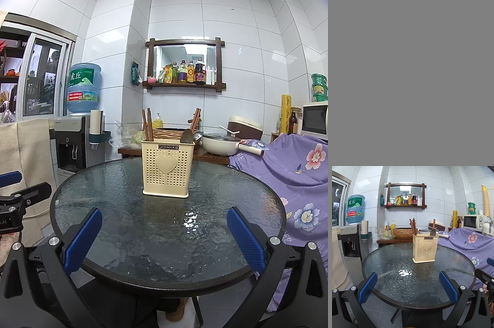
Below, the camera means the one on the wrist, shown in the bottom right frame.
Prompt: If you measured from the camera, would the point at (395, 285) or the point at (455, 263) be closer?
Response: point at (395, 285)

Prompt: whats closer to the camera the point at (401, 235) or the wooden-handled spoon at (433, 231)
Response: wooden-handled spoon at (433, 231)

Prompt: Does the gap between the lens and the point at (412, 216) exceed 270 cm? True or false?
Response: False

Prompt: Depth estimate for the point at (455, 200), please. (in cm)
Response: 131

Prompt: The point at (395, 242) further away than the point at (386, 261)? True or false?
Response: True

